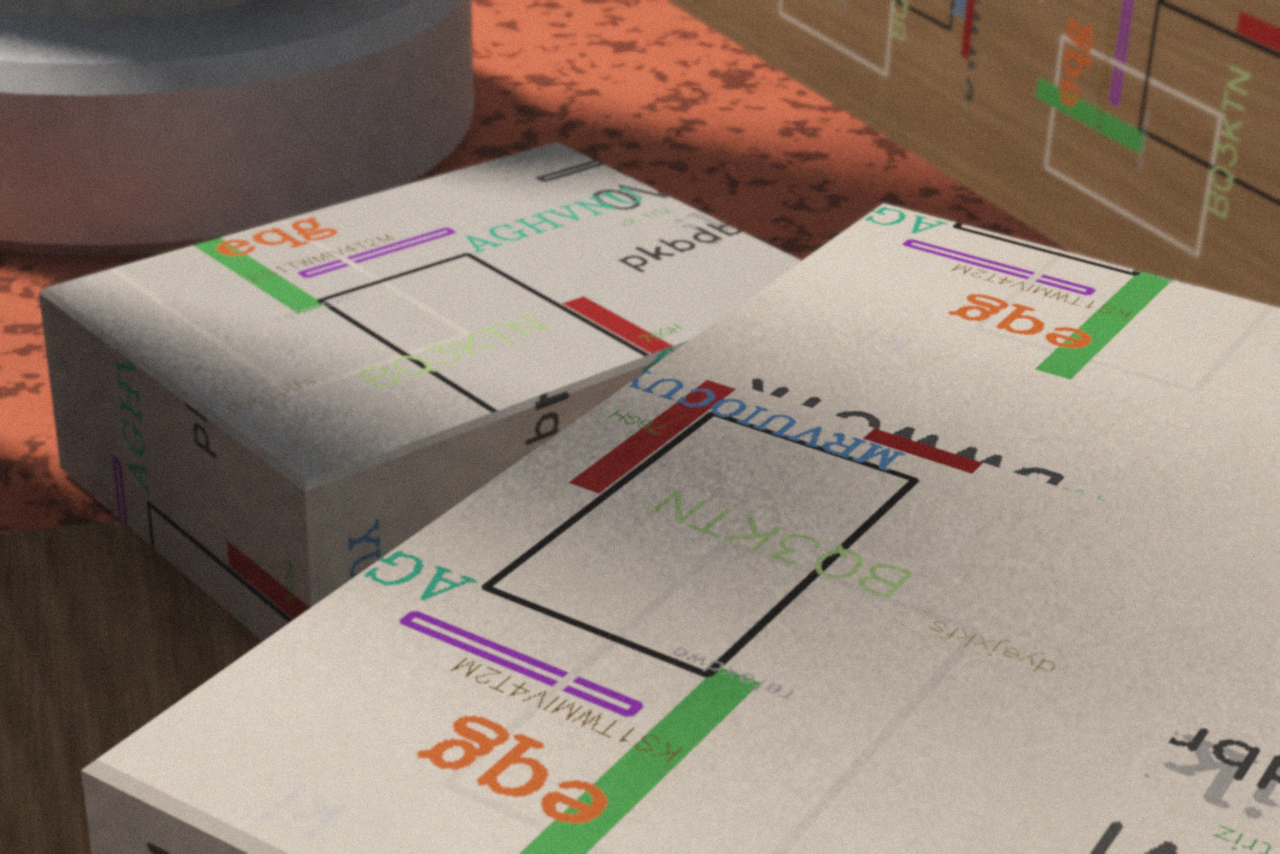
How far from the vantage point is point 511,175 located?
0.332 meters

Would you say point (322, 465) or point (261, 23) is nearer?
point (322, 465)

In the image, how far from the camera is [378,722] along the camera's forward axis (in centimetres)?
15.2

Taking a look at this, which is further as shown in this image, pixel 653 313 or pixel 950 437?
pixel 653 313

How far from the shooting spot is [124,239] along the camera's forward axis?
0.367 metres

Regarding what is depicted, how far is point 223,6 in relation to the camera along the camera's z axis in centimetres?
38.2

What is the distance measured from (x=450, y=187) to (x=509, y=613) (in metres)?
0.172

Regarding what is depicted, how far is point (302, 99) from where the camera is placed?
368mm

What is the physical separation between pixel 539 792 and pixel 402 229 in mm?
178

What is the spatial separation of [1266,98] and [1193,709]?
51.6cm

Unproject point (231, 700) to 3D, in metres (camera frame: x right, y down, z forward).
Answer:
(-0.029, 0.020, 0.154)

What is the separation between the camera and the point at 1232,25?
64.3 cm

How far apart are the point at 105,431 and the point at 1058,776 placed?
176 mm

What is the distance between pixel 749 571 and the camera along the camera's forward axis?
0.558ft

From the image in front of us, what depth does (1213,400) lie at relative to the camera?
197mm

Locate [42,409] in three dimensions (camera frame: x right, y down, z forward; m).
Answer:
(-0.090, -0.003, 0.324)

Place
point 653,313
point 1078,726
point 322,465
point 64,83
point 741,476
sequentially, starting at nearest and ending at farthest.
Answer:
point 1078,726, point 741,476, point 322,465, point 653,313, point 64,83
